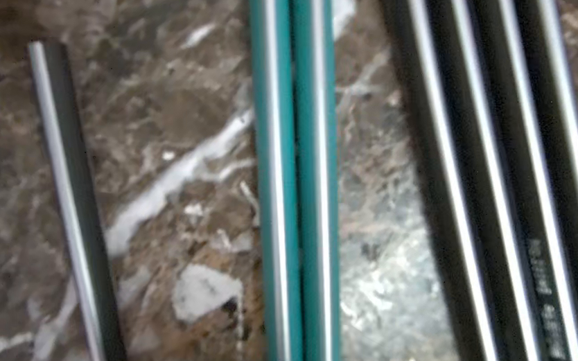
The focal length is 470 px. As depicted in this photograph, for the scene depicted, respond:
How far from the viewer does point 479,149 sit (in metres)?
0.095

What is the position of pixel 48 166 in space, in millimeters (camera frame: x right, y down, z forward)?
(-46, -2, 87)

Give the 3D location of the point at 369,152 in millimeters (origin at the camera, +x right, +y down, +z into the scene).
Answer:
(16, -5, 95)

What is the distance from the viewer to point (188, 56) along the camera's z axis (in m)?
0.088

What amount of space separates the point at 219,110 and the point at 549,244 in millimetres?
71

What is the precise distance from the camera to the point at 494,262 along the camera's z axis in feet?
0.324

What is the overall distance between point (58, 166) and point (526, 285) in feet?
0.314

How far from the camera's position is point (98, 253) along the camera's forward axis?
88mm

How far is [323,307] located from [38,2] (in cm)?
7.6

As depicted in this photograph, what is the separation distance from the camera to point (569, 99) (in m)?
0.093

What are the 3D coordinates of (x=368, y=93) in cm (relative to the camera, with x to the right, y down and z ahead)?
(1.5, -1.6, 9.4)

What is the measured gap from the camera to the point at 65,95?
0.084m

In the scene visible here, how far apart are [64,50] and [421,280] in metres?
0.082

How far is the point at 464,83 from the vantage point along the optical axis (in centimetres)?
9.3

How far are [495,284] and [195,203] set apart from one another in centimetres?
6.4

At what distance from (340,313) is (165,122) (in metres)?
0.051

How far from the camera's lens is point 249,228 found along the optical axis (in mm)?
93

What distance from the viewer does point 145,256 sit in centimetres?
9.1
